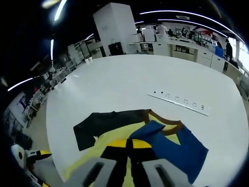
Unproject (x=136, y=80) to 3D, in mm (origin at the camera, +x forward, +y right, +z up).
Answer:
(460, 50, 113)

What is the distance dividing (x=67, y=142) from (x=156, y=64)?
2.451 feet

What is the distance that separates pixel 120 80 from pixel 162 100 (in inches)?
11.53

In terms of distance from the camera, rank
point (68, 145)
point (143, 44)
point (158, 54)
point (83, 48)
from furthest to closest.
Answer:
point (83, 48)
point (143, 44)
point (158, 54)
point (68, 145)

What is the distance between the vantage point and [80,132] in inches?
11.26

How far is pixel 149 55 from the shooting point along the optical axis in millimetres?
786

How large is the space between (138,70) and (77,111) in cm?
47.6

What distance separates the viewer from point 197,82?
34.2cm

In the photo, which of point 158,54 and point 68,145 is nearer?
point 68,145

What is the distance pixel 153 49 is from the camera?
5.696ft

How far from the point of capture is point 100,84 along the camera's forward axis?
1.743ft

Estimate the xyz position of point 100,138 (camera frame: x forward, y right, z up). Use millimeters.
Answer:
(249, -96, -132)

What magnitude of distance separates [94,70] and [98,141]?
786 mm

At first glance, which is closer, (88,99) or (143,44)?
(88,99)

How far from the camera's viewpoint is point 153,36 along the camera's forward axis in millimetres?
1521

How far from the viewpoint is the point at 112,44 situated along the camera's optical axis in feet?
6.654

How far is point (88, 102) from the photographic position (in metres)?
0.420
